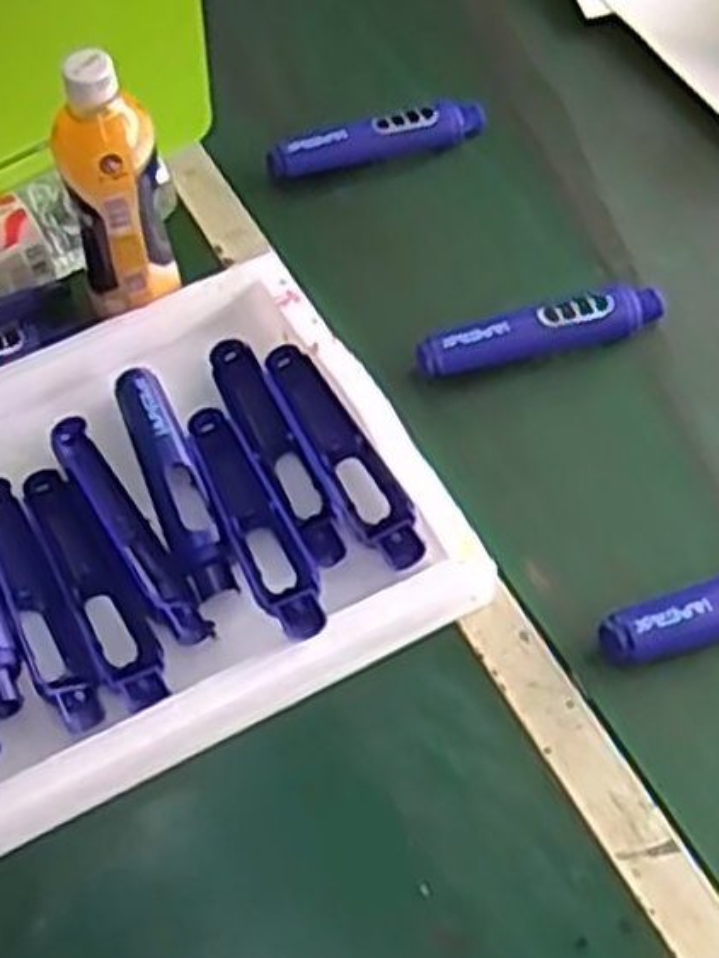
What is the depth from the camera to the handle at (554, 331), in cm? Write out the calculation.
Edges: (415, 360), (664, 302)
Physical size across the view ≈ 17.2 cm
Size in pixels = √((664 - 415)² + (360 - 302)²) = 256 px
Focal length ≈ 1210 px
Depth = focal length × physical size / size in pixels = 1210 × 17.2 / 256 = 81.3 cm
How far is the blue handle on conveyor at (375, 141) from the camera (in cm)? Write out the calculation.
Edges: (267, 166), (484, 116)
Physical size across the view ≈ 16.8 cm
Size in pixels = √((484 - 267)² + (166 - 116)²) = 223 px
Depth = focal length × physical size / size in pixels = 1210 × 16.8 / 223 = 91.2 cm
